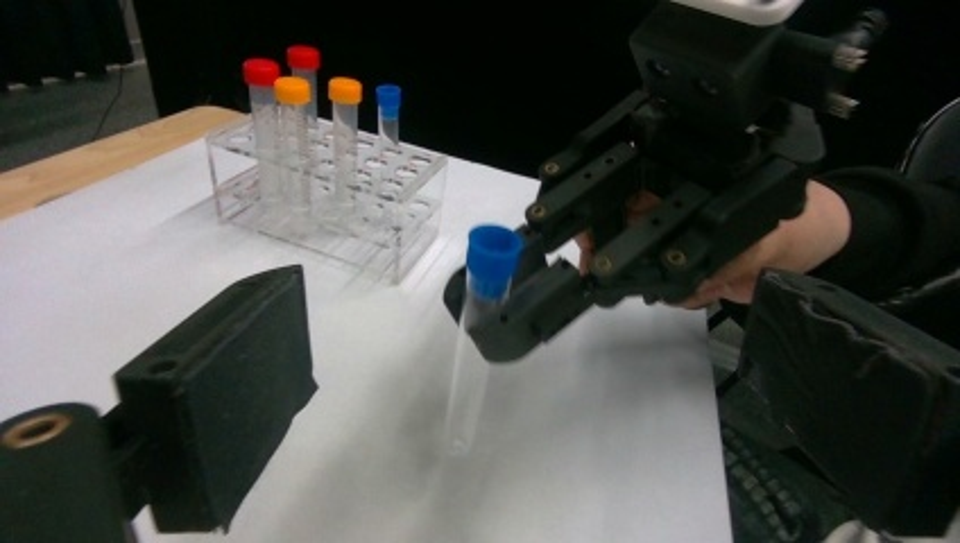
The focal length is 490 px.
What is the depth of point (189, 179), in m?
0.425
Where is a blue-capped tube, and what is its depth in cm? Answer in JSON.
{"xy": [494, 243], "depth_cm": 15.6}
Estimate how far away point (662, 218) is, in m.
0.162
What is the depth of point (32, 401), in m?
0.240
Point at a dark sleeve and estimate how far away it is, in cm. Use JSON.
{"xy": [902, 250], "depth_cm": 24.2}
